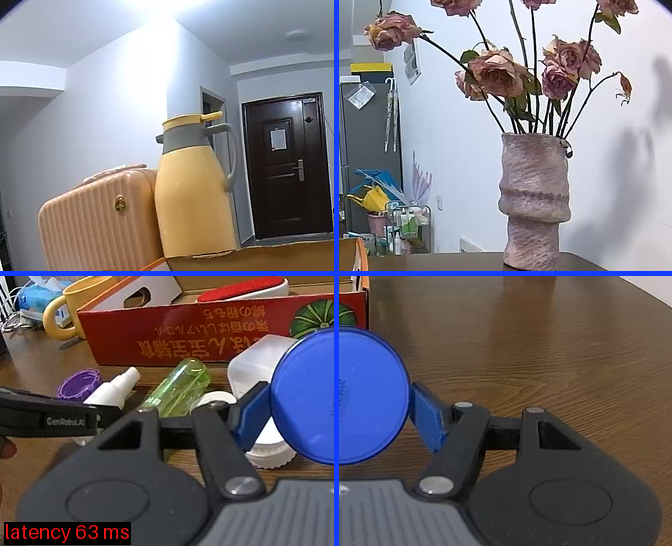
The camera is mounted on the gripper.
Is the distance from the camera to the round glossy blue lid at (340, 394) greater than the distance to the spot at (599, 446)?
nope
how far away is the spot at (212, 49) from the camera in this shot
318.2cm
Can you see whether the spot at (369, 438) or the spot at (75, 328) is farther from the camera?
the spot at (75, 328)
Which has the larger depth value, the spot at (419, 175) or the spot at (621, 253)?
the spot at (419, 175)
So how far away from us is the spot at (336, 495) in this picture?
4.9cm
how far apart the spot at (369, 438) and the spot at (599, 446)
18.3cm
